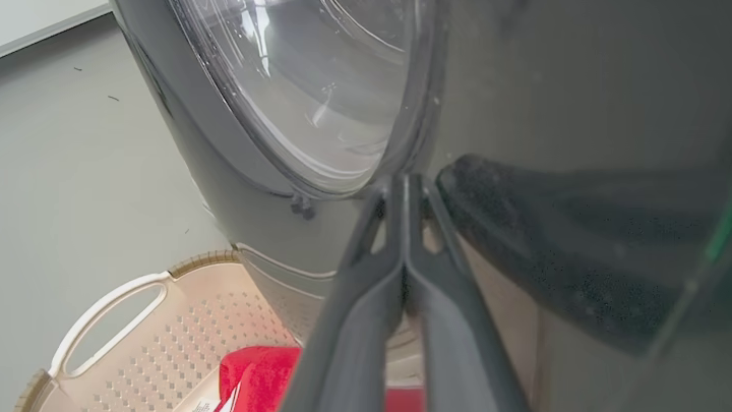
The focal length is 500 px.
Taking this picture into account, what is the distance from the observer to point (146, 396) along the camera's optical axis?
1.451 feet

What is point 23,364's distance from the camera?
540mm

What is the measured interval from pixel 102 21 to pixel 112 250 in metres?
0.76

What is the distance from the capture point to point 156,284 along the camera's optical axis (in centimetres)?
42.1

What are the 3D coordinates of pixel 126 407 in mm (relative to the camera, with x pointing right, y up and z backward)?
(-200, -167, -427)

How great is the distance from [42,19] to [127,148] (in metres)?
0.39

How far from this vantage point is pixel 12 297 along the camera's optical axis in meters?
0.60

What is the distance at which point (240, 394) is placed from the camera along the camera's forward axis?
0.40 metres

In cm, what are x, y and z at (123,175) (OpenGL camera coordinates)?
(-36.4, 4.7, -75.2)

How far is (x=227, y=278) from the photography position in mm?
449

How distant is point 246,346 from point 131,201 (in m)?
0.34

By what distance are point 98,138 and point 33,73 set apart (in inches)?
12.86

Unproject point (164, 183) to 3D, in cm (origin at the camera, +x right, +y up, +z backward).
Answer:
(-29.6, 3.5, -73.6)

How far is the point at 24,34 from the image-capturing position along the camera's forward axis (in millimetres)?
942

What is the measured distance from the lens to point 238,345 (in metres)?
0.49

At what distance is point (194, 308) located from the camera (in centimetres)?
45.2
